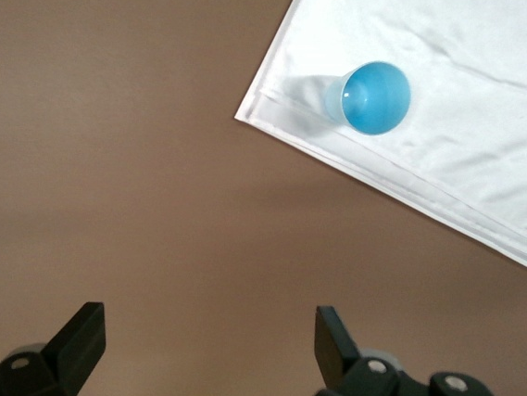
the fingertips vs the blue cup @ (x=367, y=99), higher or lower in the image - lower
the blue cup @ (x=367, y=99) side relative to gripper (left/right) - right
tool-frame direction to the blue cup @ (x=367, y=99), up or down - up
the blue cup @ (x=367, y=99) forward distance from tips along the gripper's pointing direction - 11.4 inches
